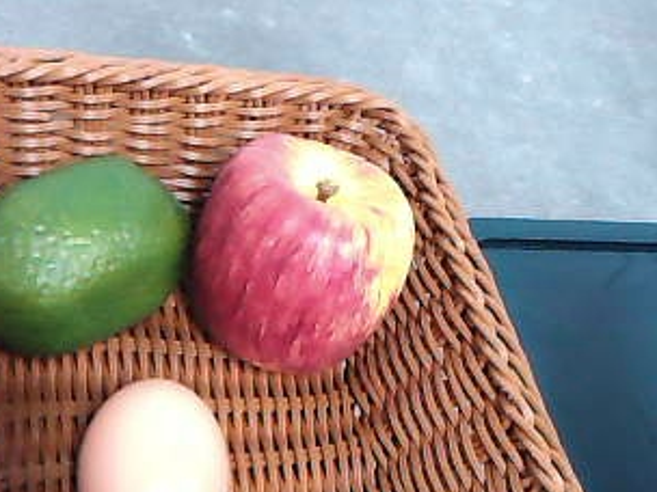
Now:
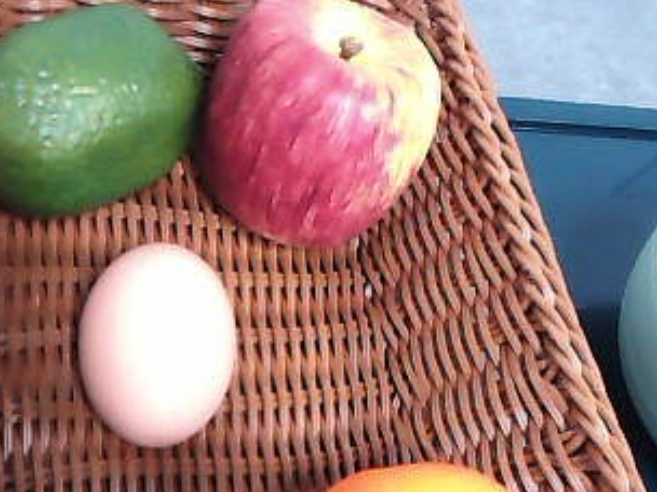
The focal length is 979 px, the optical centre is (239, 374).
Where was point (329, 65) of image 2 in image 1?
[307, 208]
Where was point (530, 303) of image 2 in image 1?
[511, 423]
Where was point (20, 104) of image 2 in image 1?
[19, 257]
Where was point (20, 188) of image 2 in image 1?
[19, 332]
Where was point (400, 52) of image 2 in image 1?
[374, 192]
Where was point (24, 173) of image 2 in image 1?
[23, 319]
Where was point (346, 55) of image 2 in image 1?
[323, 196]
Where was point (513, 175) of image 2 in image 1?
[487, 300]
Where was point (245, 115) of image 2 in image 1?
[230, 255]
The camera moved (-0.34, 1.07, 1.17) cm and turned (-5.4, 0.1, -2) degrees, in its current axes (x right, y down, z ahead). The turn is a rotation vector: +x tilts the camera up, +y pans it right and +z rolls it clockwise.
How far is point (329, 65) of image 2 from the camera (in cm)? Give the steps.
Match in image 1: (307, 208)
Lens distortion: small
Corrected for the turn = (307, 208) rotated by (5.4, -0.1, 2) degrees = (314, 114)
Disparity in y = 114 - 65 = 49 px
Pixels from centre = 114 - 374 = -260 px
Depth = (focal length * move down - pixels from centre * move ahead) / disparity = (979 * 1.07 - (-260) * 1.17) / 49 = (1047.53 - (-304.2)) / 49 = 1351.73 / 49 = 27.6 cm
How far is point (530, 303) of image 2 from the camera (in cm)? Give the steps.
Match in image 1: (511, 423)
Lens distortion: small
Corrected for the turn = (511, 423) rotated by (5.4, -0.1, 2) degrees = (509, 340)
Disparity in y = 340 - 303 = 37 px
Pixels from centre = 340 - 374 = -34 px
Depth = (focal length * move down - pixels from centre * move ahead) / disparity = (979 * 1.07 - (-34) * 1.17) / 37 = (1047.53 - (-39.78)) / 37 = 1087.31 / 37 = 29.4 cm
